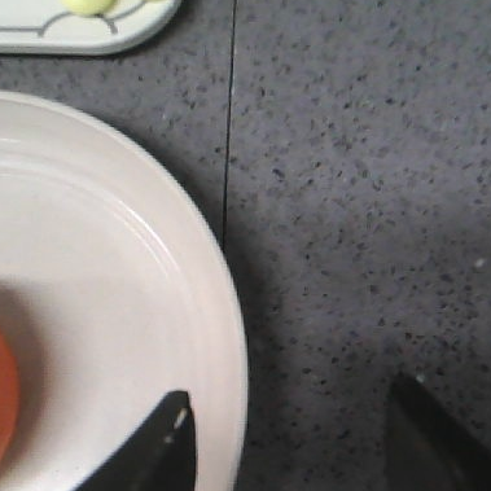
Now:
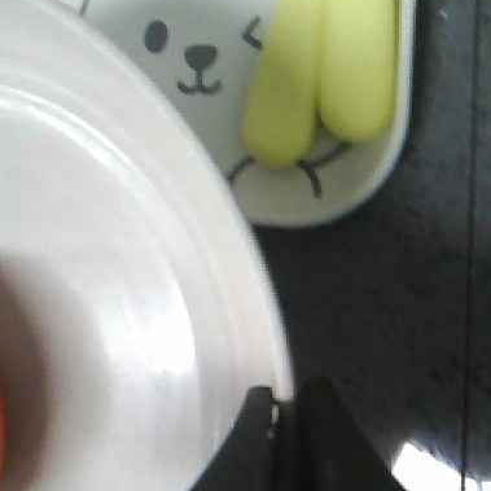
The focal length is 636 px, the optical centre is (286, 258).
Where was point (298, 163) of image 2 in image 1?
[100, 15]
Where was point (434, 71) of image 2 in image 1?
out of view
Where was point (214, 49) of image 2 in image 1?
out of view
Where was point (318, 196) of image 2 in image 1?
[115, 33]
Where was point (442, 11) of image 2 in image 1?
out of view
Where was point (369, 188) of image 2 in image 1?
[156, 27]
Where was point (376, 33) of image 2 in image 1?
out of view
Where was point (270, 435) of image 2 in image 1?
on the gripper
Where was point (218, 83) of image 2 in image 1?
out of view
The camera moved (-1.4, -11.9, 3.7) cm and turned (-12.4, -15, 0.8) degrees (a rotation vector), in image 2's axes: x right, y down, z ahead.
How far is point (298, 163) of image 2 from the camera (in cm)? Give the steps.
In image 1: (100, 15)
Lens distortion: small
Without the rotation = (100, 15) rotated by (12.4, 15, -0.8) degrees = (257, -143)
Parallax in y = -143 - 163 = -306 px
Pixels from centre = -143 - 258 = -401 px
Depth = (focal length × move down - pixels from centre × move ahead) / parallax = (636 × (-11.9) - (-401) × 3.7) / (-306) = (-7568.4 - (-1483.7)) / (-306) = -6084.7 / (-306) = 19.9 cm
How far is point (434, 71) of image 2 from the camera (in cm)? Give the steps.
In image 1: out of view, so can't triangulate
Depth by eye ≈ 19.5 cm
